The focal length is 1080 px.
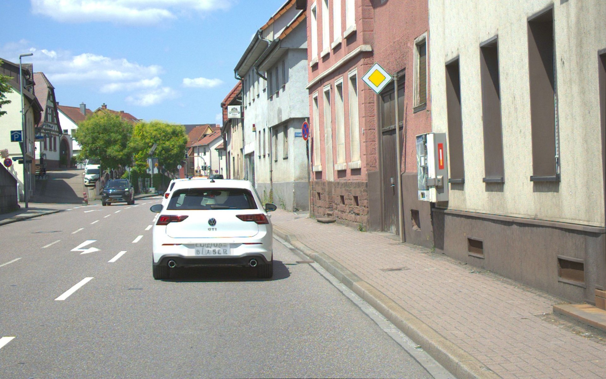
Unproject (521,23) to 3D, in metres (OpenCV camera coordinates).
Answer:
(2.45, -1.79, 12.05)

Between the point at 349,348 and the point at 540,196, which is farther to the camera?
the point at 540,196

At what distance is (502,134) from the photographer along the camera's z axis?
13587mm

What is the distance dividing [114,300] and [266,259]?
7.90 ft

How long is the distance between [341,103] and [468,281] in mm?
16043

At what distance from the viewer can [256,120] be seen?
58604 mm

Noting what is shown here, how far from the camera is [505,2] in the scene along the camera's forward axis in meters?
12.7

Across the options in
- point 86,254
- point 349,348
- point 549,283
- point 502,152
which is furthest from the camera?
point 86,254

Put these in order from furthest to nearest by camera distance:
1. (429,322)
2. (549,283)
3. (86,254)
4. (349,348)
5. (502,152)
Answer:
(86,254) → (502,152) → (549,283) → (429,322) → (349,348)

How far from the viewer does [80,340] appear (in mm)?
10041

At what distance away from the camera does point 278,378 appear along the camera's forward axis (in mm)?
8106

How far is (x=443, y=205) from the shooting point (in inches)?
630

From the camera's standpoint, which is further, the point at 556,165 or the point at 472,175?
the point at 472,175

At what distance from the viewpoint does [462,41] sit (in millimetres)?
15169

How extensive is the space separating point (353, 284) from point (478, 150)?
2457 mm

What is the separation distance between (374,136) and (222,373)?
16429mm

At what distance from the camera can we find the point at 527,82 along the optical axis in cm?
1182

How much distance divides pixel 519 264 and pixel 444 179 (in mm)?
3723

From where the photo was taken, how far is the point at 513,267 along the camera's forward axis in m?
12.7

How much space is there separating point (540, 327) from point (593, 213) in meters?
1.18

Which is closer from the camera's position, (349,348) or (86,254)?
(349,348)

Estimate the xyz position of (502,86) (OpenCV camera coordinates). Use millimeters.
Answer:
(2525, -1242, 13587)

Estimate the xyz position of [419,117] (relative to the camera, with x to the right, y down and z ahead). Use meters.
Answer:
(2.16, -1.22, 19.61)
